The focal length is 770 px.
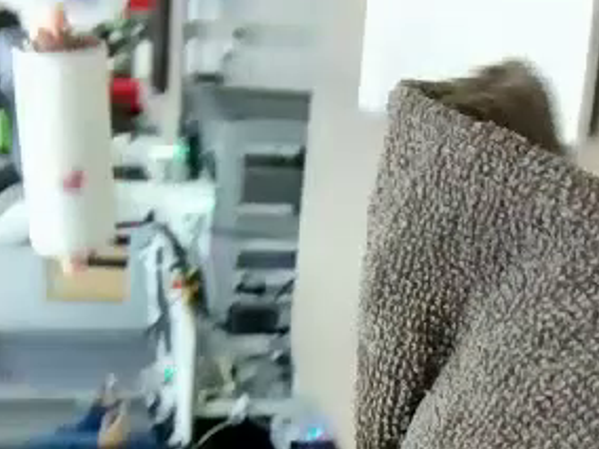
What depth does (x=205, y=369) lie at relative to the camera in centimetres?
235.4

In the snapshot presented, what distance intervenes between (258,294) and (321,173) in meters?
1.560

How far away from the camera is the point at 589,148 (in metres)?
0.351

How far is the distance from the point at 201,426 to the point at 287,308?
47.0 cm

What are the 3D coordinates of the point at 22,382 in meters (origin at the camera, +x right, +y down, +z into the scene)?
(-1.902, 1.062, 4.960)

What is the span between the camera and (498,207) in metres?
0.115

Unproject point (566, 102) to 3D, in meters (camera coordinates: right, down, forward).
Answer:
(0.126, -0.060, 0.349)

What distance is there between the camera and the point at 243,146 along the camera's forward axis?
2.125 metres

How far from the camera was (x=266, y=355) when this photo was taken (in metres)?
2.431

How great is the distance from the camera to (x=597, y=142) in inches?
13.62

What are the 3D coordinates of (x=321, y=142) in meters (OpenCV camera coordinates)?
(0.022, -0.081, 0.753)

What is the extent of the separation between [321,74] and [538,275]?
66.9cm

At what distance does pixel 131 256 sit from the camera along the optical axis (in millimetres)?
2984

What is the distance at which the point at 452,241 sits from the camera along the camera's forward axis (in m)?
0.120

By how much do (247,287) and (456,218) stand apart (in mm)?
2169

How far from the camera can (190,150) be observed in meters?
2.393
